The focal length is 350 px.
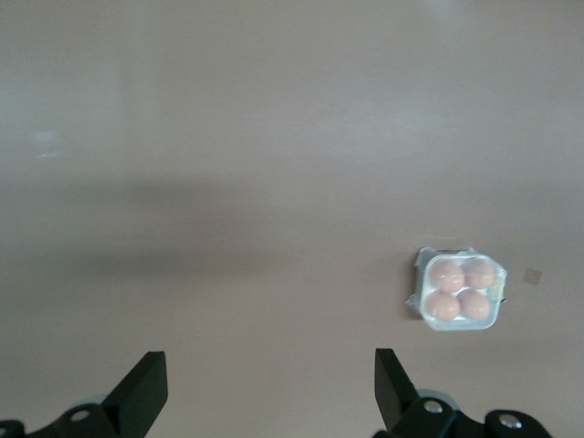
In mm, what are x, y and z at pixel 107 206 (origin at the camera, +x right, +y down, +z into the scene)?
(-234, -20, 438)

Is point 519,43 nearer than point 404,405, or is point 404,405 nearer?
point 404,405

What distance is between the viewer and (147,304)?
469mm

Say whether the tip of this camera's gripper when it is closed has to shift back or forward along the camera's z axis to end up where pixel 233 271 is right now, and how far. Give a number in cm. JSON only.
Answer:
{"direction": "forward", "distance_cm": 31.2}

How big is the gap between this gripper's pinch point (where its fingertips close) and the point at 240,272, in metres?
0.320

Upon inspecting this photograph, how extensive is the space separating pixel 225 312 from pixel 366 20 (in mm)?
421

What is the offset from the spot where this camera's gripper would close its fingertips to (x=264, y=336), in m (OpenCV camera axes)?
(-0.033, 0.098, 0.337)

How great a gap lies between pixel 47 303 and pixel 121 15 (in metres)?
0.364

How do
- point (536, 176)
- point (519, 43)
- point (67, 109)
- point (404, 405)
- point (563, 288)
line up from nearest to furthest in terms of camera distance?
point (404, 405) < point (67, 109) < point (519, 43) < point (536, 176) < point (563, 288)

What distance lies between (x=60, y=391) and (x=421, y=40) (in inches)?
26.27

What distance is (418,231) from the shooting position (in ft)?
1.646

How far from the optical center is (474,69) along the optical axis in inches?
18.40

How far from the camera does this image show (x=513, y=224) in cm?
52.1

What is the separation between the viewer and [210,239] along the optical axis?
463 millimetres

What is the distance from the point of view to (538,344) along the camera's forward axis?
0.569 metres

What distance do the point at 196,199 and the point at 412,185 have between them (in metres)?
0.291

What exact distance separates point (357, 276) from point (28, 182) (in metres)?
0.434

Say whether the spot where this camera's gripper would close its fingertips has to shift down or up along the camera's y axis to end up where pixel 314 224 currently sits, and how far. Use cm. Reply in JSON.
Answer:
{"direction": "up", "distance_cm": 6.1}

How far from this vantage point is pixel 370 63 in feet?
1.468

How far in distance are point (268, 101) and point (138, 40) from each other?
165 mm

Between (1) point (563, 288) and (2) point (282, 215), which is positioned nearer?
(2) point (282, 215)

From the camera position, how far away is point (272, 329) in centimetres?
50.0

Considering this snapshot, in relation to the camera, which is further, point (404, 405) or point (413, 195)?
point (413, 195)

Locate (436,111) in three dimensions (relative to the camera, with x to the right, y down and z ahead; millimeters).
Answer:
(190, -149, 471)

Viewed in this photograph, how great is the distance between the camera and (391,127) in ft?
1.533

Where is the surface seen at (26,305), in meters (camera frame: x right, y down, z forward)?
(-0.344, 0.105, 0.448)

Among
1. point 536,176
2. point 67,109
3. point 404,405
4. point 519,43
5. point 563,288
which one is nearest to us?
point 404,405
